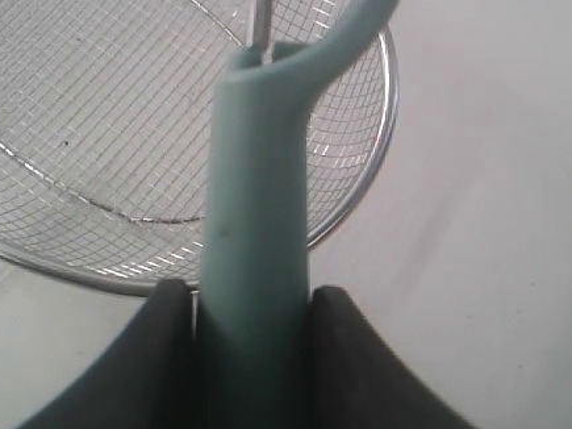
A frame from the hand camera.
pixel [403, 287] depth from viewpoint: 0.31 m.
depth at the peeler seen at [257, 176]: 0.11 m.
camera-to-pixel [484, 383] distance: 0.30 m.
lens-to-basket seen at [32, 71] distance: 0.33 m.
closer to camera (pixel [434, 254] vs pixel [417, 392]): Pixel [417, 392].
sensor-to-pixel [533, 227] distance: 0.32 m.
pixel [458, 403] depth: 0.29 m.
pixel [417, 392] to the peeler seen at [257, 176] straight line: 0.04 m.
